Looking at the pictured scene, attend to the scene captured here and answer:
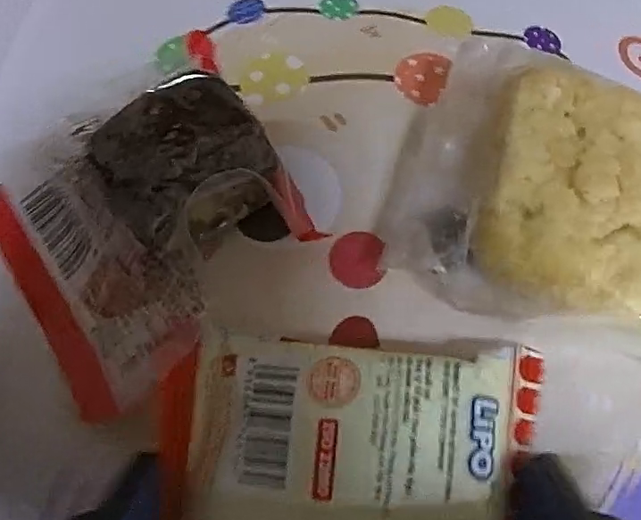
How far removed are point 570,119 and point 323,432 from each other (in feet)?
0.279

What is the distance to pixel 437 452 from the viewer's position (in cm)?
10.2

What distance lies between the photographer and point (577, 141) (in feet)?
0.352

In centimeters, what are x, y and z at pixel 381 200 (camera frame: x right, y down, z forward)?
(1.5, -1.5, 13.7)

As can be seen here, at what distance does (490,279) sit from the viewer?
0.398ft

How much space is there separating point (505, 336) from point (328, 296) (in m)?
0.043

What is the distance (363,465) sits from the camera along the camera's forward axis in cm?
10.2

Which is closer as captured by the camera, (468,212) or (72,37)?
(468,212)

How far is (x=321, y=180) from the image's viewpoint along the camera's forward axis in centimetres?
13.9

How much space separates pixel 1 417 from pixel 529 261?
0.134 m

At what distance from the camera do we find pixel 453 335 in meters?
0.124

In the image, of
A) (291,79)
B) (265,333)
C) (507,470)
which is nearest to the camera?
(507,470)

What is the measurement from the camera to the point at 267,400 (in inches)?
4.28

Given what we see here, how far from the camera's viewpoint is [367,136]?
143 millimetres

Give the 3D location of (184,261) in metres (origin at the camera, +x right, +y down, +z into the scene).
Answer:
(-0.032, 0.000, 0.127)

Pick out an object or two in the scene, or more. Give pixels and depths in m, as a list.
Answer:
- cream LIPO packet (343,441): 0.104 m

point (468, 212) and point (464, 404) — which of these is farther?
point (468, 212)

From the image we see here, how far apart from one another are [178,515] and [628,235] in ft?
0.366
